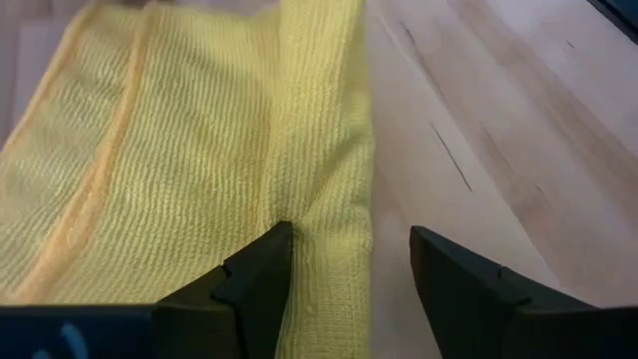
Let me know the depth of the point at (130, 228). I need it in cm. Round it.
11
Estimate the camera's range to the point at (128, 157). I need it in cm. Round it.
12
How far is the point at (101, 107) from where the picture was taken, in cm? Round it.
13
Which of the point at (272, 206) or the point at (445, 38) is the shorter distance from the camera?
point at (272, 206)
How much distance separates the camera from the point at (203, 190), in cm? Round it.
12
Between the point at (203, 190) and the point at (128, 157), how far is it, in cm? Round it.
3
